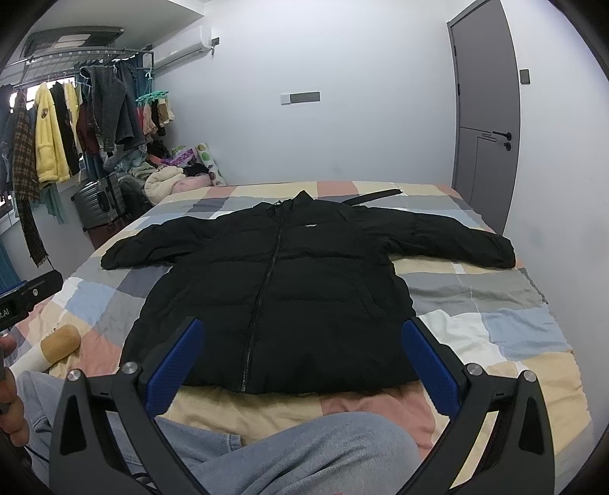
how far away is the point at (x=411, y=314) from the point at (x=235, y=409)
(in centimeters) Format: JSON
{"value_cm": 32}
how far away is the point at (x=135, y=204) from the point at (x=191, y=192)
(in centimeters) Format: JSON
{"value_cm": 101}
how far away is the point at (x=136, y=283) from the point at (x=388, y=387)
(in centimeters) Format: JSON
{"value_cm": 71}
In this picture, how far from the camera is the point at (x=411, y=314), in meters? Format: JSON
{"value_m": 0.36}
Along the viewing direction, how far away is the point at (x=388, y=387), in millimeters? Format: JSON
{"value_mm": 289}
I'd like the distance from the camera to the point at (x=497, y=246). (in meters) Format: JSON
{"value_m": 0.50}
